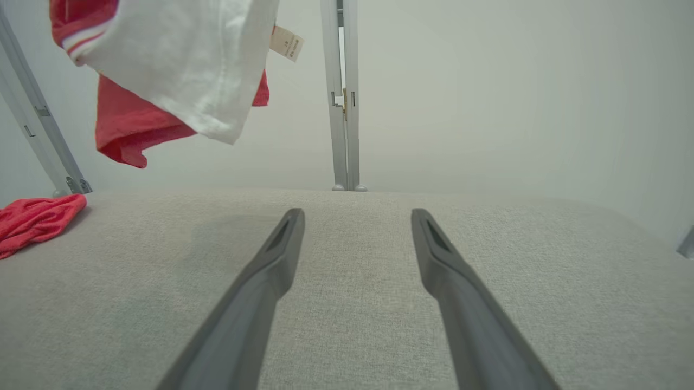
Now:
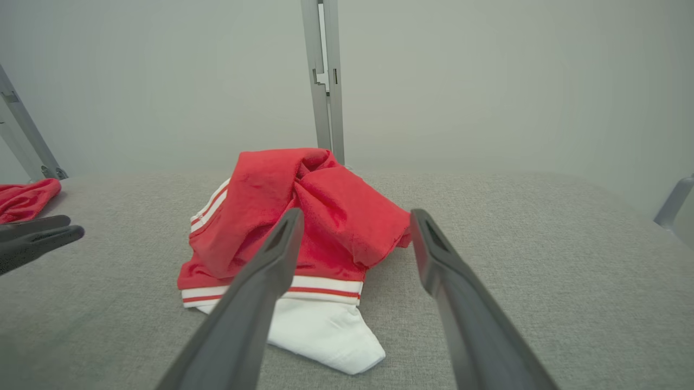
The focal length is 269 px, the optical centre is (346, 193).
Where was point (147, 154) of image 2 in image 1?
[168, 169]
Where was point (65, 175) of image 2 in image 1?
[89, 188]
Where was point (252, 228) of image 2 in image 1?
hidden
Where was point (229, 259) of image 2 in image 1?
hidden
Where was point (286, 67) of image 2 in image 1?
[305, 89]
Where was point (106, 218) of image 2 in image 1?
[129, 236]
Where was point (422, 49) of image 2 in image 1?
[439, 73]
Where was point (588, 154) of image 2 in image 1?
[610, 179]
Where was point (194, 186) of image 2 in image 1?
[214, 206]
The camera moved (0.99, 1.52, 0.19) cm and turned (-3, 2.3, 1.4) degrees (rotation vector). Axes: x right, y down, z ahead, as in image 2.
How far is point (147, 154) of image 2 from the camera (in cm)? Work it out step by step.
Same point in image 1: (168, 169)
Lens distortion: small
Without the rotation = (168, 169) rotated by (3, -2.3, -1.4) degrees = (150, 158)
Parallax in y = 158 - 154 = 4 px, too small to triangulate
Estimated depth ≈ 84.2 cm
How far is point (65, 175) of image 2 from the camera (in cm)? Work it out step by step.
Same point in image 1: (89, 188)
Lens distortion: too large to triangulate
Estimated depth ≈ 93.4 cm
